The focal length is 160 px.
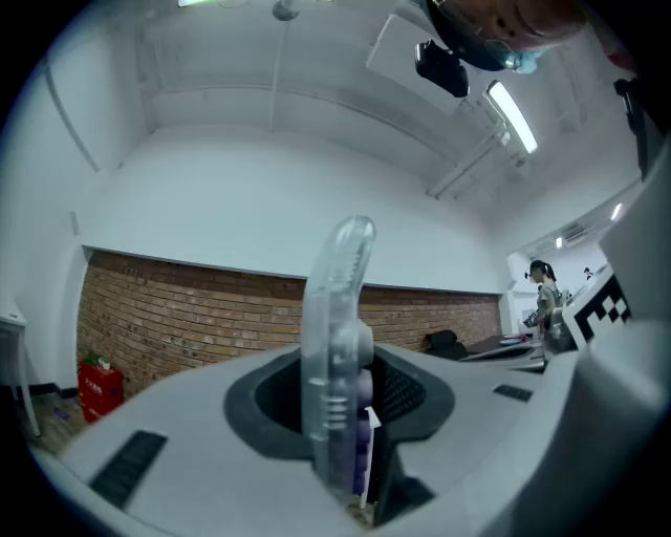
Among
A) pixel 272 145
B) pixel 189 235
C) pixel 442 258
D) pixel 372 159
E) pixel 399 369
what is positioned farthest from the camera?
pixel 372 159

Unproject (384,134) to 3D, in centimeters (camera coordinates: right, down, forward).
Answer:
(55.9, -155.0, 147.5)

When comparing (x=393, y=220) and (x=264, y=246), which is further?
(x=393, y=220)

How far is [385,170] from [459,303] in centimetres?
187.3

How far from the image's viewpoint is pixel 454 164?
1674 millimetres

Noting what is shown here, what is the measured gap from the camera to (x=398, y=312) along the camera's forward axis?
129.5 cm

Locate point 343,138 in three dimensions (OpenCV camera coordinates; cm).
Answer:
(8.5, -150.4, 154.1)

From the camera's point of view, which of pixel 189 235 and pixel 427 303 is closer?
pixel 189 235

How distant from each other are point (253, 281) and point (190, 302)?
464 mm

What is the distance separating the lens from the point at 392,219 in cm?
144.3

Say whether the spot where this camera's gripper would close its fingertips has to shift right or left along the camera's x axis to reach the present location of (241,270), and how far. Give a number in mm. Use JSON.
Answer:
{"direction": "left", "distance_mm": 591}

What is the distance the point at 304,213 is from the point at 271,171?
52.9 centimetres

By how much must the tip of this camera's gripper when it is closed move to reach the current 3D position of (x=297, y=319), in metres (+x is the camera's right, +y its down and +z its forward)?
(-0.270, 0.294, 0.914)

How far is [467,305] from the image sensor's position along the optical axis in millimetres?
1663

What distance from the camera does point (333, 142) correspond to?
5.184ft

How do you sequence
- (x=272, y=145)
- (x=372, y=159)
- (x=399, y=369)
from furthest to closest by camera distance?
(x=372, y=159), (x=272, y=145), (x=399, y=369)

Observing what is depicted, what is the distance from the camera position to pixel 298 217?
111.9 centimetres

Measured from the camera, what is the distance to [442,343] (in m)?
1.174

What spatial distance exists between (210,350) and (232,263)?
22.76 inches

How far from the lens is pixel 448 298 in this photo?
1566mm

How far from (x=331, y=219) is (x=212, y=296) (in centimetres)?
102.2

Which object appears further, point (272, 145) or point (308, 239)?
point (272, 145)

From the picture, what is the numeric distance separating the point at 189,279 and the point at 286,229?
0.781 meters

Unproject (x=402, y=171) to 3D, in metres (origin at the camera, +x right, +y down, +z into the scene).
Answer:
(0.896, -1.312, 1.863)

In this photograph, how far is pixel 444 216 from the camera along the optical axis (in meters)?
1.849

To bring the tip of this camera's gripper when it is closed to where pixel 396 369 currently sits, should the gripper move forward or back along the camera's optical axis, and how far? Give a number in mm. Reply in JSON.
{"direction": "back", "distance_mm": 40}

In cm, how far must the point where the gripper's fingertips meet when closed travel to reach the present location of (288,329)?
99.6
